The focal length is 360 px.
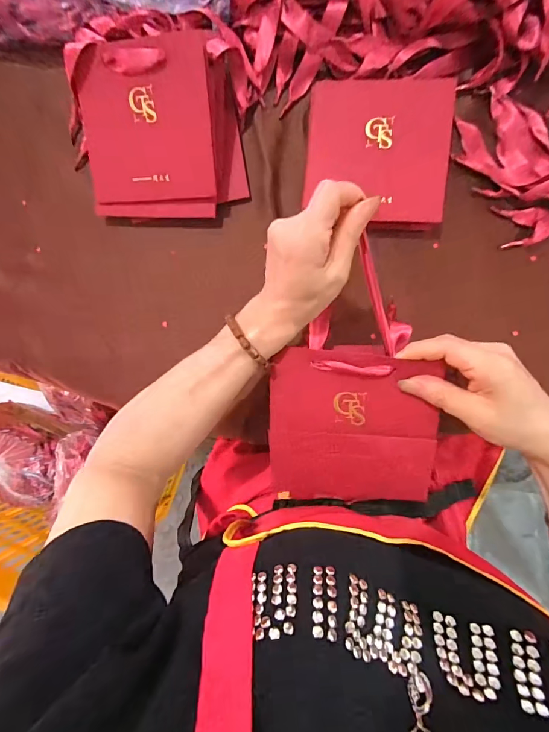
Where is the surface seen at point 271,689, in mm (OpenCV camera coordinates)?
(-1, 131, 144)

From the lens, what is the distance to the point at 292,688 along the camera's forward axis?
0.476 feet

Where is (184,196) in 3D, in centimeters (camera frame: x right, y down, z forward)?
(-9.9, -18.7, 39.1)

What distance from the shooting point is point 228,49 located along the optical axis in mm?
360

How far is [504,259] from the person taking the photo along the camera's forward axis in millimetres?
381

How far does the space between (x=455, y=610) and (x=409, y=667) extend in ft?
0.127

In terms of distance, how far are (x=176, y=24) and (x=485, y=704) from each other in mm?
569

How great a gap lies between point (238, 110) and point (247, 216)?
0.379 ft

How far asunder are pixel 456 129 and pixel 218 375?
1.202 feet

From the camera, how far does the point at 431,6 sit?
0.358m

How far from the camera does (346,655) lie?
16.1 cm

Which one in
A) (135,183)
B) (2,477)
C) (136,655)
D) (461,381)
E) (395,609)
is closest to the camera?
(136,655)

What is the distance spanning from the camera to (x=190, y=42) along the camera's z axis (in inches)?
13.14

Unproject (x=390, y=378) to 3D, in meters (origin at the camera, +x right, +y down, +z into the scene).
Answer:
(0.093, 0.010, 0.287)

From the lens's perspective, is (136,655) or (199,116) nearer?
(136,655)

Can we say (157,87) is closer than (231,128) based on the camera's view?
Yes

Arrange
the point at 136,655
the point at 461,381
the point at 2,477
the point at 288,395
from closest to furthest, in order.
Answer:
the point at 136,655 → the point at 461,381 → the point at 288,395 → the point at 2,477

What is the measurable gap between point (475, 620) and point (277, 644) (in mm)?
109

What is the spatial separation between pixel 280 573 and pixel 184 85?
16.70 inches

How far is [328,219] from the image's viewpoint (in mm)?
232

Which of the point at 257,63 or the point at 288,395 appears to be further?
the point at 257,63

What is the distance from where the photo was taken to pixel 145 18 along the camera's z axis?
34.1 centimetres

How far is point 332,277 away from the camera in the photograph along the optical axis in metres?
0.251
